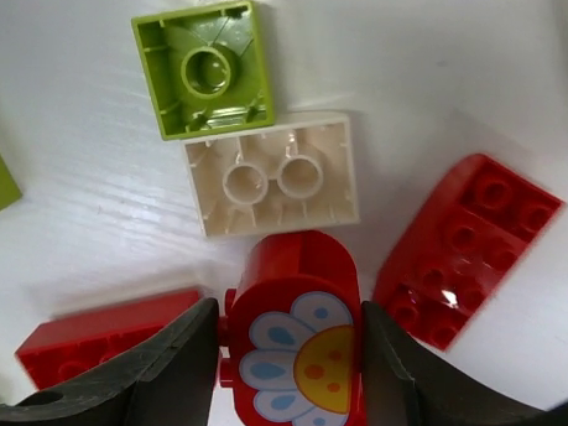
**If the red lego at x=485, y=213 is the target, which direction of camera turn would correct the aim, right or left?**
Right

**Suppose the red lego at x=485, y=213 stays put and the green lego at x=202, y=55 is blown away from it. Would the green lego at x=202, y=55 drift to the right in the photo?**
No

